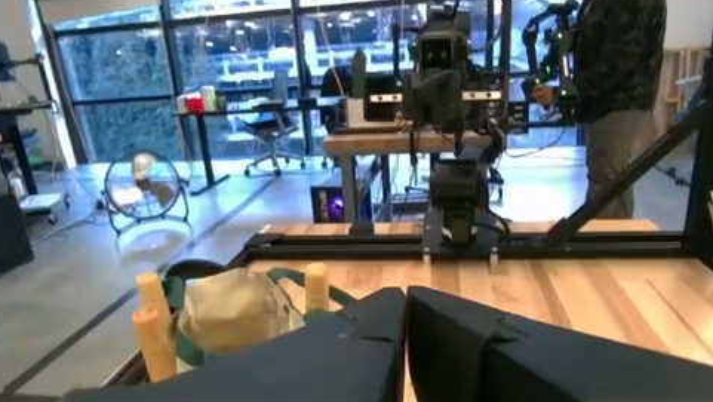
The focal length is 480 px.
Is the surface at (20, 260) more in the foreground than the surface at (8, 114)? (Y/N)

Y

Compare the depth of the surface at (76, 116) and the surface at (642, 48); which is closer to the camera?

The surface at (642, 48)

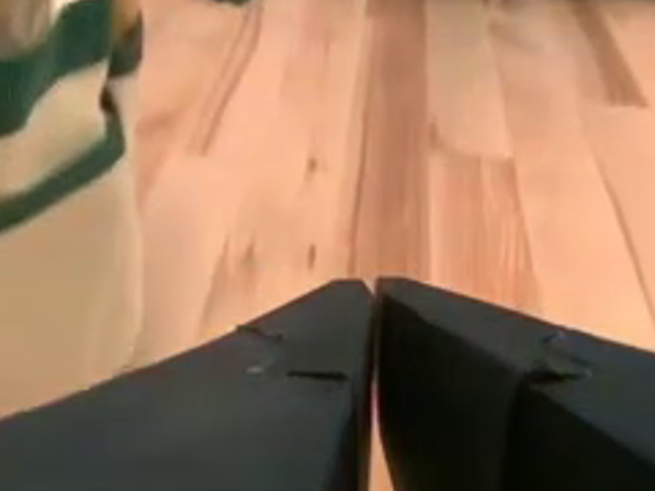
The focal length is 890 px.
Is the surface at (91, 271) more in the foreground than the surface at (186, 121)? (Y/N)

Y

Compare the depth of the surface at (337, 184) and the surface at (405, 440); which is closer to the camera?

The surface at (405, 440)

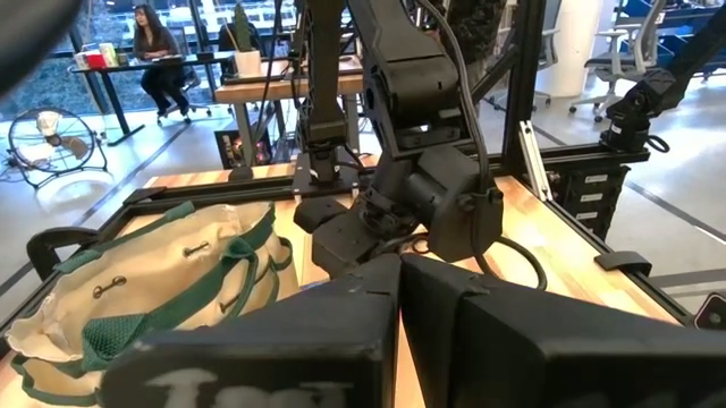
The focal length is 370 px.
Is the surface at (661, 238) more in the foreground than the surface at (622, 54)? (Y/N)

Y

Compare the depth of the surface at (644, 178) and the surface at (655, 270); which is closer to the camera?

The surface at (655, 270)

